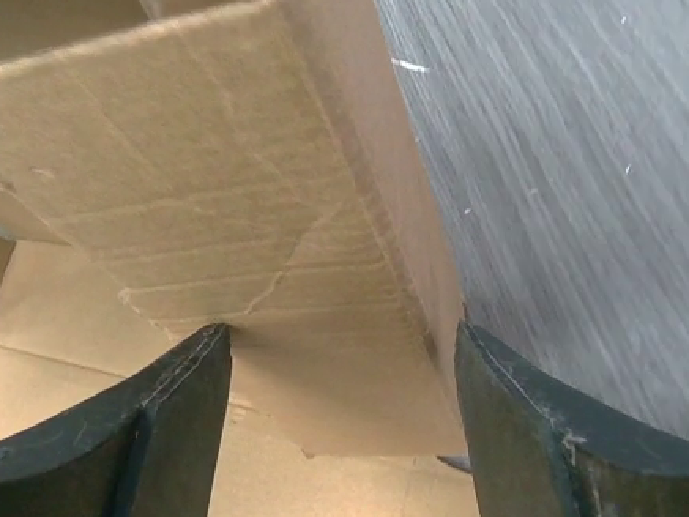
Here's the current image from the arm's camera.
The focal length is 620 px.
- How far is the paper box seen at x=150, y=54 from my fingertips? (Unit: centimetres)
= 8.4
